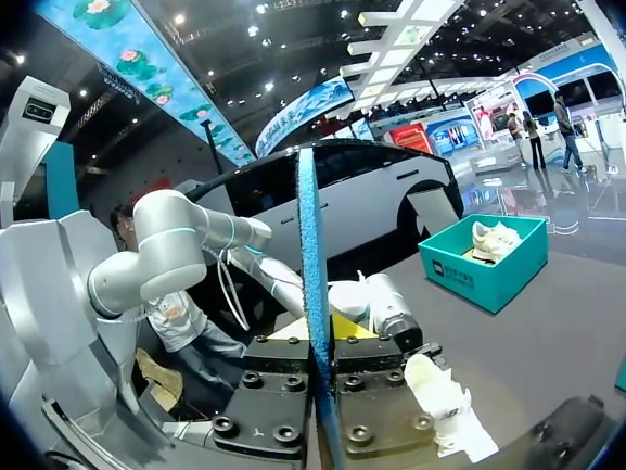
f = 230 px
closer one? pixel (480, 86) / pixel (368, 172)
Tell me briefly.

Pixel (368, 172) sits closer.

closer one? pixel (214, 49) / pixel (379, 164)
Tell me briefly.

Pixel (379, 164) sits closer.

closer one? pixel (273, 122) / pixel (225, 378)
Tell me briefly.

Pixel (225, 378) sits closer.

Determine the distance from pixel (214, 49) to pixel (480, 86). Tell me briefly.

Just about 8.81 m.

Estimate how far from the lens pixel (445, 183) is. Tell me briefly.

Somewhere near 2.78 m.

